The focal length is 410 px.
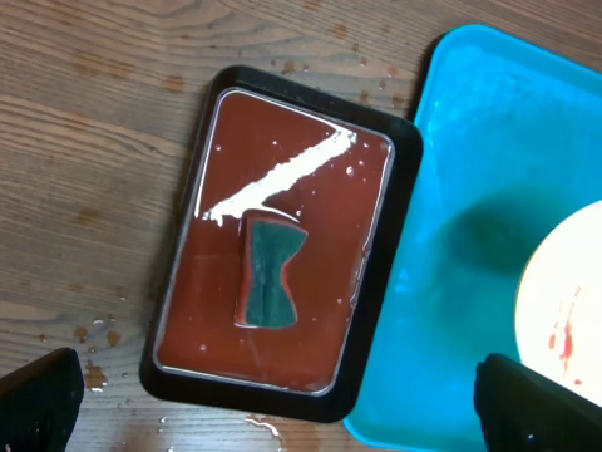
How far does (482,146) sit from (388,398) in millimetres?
269

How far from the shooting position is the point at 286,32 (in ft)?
1.177

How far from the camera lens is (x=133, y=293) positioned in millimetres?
341

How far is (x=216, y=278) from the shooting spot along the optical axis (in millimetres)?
355

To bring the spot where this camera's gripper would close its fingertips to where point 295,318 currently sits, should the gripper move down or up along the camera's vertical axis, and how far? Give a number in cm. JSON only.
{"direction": "down", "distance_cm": 4.7}

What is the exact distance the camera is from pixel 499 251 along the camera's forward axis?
42.9cm

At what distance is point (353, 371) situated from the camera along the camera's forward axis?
0.380 meters

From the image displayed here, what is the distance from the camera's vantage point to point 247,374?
369mm

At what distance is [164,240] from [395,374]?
10.20 inches

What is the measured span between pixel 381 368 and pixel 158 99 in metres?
0.324

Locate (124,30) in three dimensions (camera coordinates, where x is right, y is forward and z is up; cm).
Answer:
(-14.5, 32.5, 16.0)

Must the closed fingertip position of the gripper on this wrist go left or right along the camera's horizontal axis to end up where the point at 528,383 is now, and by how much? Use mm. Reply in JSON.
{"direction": "right", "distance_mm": 49}

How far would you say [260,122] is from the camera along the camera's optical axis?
35.4 cm

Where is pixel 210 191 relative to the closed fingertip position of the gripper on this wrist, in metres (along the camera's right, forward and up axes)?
(-0.073, 0.253, 0.064)

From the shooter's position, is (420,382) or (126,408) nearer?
(126,408)

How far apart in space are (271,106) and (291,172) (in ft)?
0.198

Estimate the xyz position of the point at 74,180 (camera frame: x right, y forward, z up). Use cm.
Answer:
(-18.5, 32.3, 3.7)

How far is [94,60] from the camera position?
0.321 metres

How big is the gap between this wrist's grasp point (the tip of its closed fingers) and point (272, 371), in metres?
0.297

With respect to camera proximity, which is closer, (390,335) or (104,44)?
(104,44)

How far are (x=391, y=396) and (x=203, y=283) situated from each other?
0.220 metres

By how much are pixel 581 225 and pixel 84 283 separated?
1.281ft

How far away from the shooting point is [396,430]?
413mm

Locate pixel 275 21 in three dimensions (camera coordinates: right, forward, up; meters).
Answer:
(-0.023, 0.355, 0.179)

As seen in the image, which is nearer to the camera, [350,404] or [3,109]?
[3,109]
